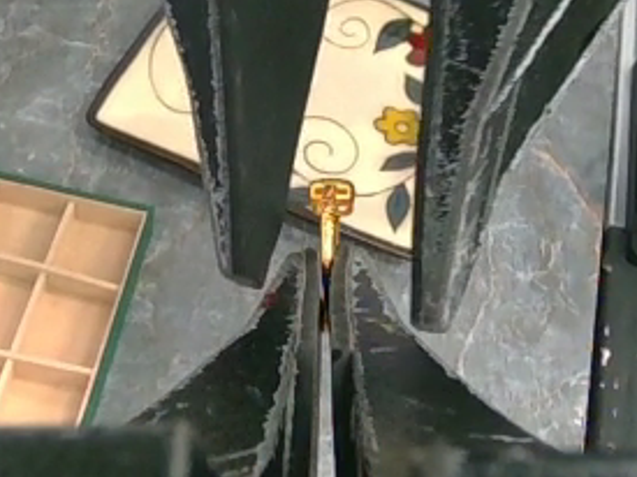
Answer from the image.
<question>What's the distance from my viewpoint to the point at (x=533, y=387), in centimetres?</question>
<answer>~50.4 cm</answer>
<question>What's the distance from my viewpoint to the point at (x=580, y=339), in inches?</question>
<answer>~20.8 in</answer>
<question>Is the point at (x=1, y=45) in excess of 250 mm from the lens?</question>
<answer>Yes</answer>
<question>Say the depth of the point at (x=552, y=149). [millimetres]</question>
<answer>~611 mm</answer>
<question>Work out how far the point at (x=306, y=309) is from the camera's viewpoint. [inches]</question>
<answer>~4.5 in</answer>
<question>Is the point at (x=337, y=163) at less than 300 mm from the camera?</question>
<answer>No</answer>
